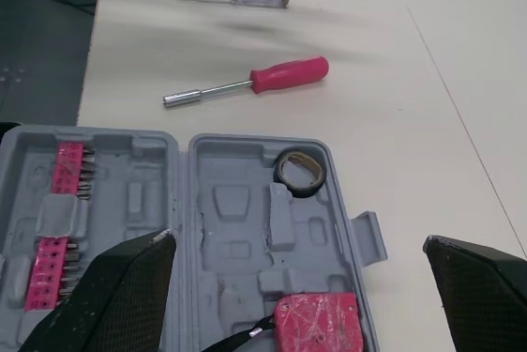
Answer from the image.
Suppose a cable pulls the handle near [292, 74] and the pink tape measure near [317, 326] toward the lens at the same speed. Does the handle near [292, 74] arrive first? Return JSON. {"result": "no"}
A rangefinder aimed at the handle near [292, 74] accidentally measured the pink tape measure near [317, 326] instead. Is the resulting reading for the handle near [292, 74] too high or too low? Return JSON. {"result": "too low"}
